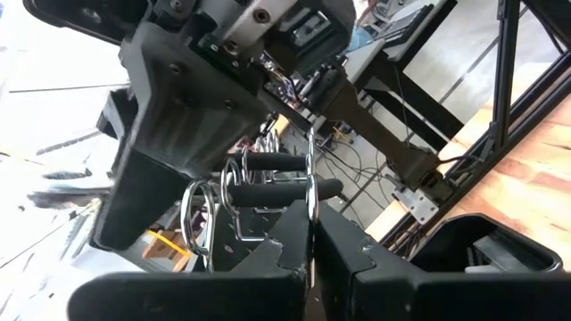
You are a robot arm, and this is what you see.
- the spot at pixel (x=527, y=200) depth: 46.4 centimetres
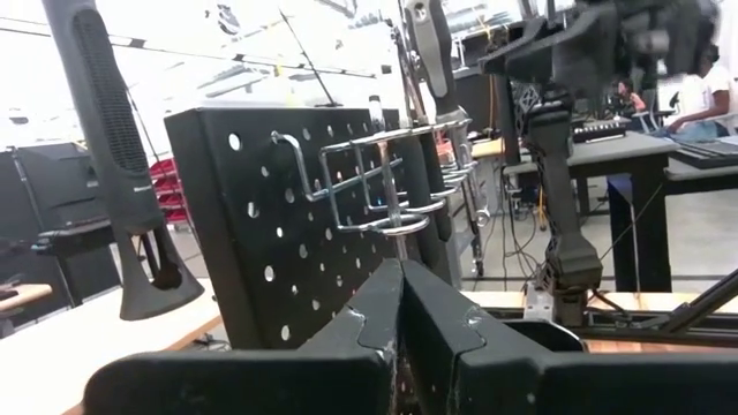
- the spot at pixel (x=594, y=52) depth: 29.5 centimetres
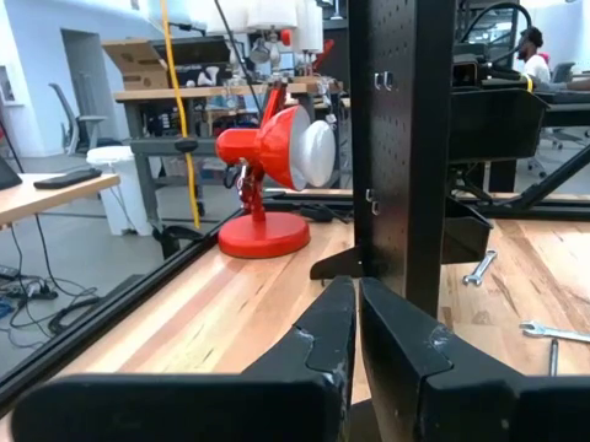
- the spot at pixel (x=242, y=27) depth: 211.3 centimetres
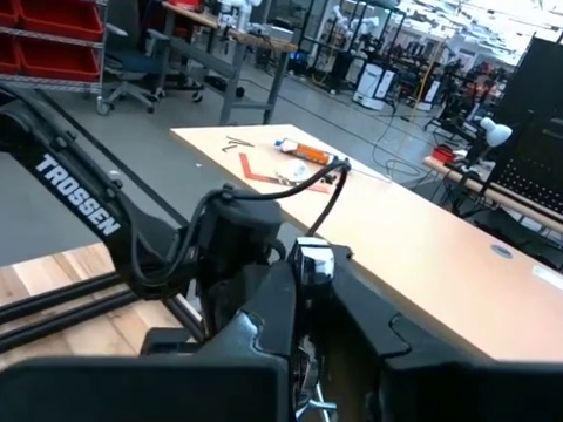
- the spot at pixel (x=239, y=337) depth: 6.2 centimetres
